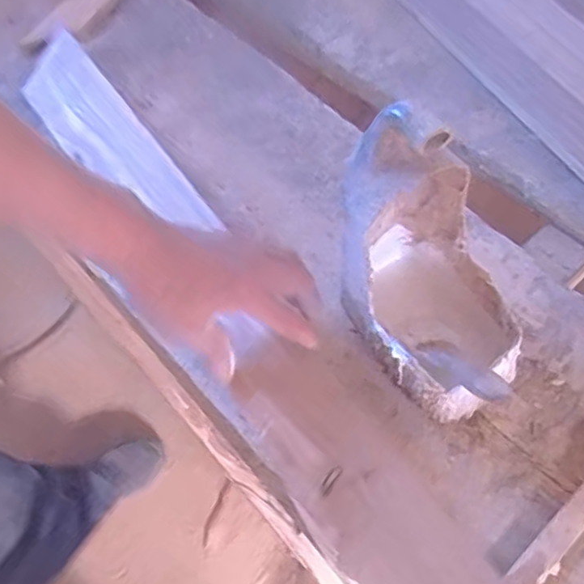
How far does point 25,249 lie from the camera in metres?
1.469

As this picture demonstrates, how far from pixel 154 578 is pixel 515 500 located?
2.853ft

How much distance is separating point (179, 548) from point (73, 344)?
0.488 m

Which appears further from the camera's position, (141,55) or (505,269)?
(141,55)

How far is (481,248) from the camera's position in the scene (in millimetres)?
605

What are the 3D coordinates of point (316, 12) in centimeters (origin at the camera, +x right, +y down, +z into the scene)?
(3.7, -37.5, 88.0)

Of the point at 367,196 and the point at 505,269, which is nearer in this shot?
the point at 367,196

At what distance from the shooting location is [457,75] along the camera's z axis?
2.531 ft

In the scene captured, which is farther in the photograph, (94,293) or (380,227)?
(94,293)

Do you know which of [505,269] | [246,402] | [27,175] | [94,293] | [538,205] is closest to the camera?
[27,175]

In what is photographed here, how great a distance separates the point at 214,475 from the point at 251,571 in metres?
0.190

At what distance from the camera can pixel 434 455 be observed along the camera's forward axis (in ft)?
1.626

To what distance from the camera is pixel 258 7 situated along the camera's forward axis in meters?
0.910

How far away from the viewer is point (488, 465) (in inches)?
19.29

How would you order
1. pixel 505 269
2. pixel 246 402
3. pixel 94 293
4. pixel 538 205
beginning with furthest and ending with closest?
pixel 94 293 → pixel 538 205 → pixel 505 269 → pixel 246 402

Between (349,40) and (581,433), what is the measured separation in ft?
1.840

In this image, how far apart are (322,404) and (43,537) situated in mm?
562

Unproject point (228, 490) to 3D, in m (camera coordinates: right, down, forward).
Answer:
(-0.113, 0.370, 1.216)

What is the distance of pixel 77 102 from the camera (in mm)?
727

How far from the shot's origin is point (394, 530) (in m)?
0.429

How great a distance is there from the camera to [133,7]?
902 millimetres

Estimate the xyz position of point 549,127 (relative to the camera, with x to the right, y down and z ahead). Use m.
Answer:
(0.272, -0.173, 0.653)

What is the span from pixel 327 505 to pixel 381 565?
56 millimetres
